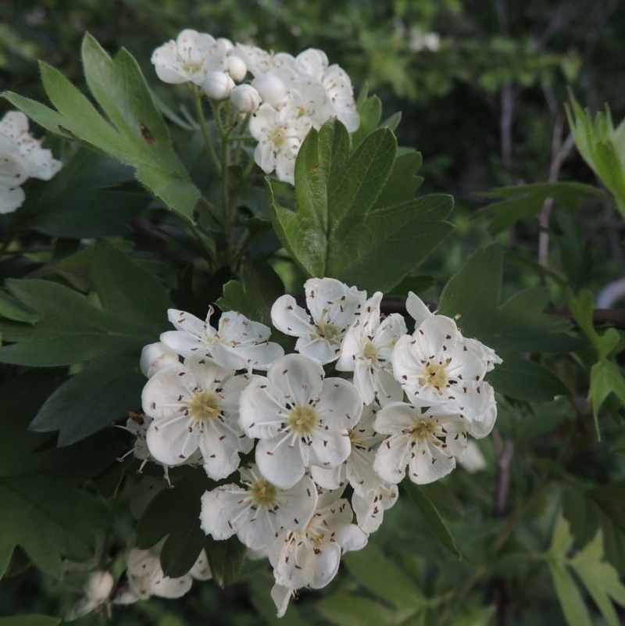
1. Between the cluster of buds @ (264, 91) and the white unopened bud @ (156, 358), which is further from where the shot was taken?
the cluster of buds
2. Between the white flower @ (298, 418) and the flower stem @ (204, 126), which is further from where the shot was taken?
the flower stem
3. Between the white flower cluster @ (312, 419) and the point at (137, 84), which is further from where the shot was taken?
the point at (137, 84)
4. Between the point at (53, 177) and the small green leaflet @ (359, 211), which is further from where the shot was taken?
the point at (53, 177)
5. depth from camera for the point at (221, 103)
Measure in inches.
5.7in
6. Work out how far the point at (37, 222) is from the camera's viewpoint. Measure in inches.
6.2in
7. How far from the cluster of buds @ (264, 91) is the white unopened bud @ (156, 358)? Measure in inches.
1.8in
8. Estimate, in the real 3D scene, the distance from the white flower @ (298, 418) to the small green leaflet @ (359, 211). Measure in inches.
1.2in
